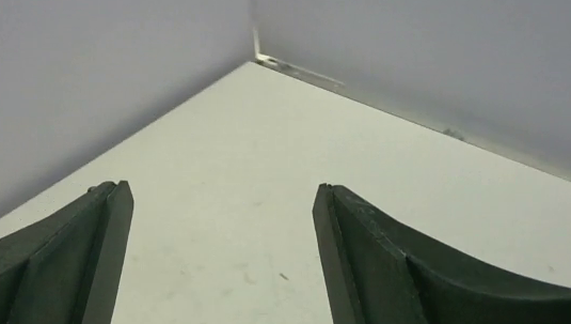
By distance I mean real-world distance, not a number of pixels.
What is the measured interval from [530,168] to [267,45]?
1.749ft

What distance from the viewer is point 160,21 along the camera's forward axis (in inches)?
30.07

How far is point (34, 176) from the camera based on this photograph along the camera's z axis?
696mm

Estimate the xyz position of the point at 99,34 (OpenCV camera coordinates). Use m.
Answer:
(-0.289, -0.198, 0.683)

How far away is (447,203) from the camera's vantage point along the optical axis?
25.18 inches

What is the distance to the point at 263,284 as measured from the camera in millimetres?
556

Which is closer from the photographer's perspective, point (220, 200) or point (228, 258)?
point (228, 258)

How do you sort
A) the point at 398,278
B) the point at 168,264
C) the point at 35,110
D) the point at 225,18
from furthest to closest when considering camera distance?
the point at 225,18 > the point at 35,110 > the point at 168,264 > the point at 398,278

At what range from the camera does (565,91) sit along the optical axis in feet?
2.091

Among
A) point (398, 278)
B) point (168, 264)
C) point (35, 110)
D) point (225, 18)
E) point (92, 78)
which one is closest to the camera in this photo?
point (398, 278)

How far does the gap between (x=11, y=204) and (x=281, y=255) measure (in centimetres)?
43.5

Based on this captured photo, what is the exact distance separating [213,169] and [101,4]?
304 mm

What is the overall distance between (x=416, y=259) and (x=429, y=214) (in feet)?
1.853

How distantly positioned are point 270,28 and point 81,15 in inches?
15.49

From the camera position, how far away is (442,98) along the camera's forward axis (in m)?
0.765

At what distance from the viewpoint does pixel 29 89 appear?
63.0 centimetres

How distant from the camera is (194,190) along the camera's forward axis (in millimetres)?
681

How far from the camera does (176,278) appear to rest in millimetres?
565

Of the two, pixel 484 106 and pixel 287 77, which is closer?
pixel 484 106

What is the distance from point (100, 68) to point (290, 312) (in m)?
0.473

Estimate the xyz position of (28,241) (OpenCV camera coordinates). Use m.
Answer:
(-0.052, 0.016, 0.089)

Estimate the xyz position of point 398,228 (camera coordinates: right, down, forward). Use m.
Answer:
(0.025, 0.015, 0.108)

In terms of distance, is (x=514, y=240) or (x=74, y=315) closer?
(x=74, y=315)
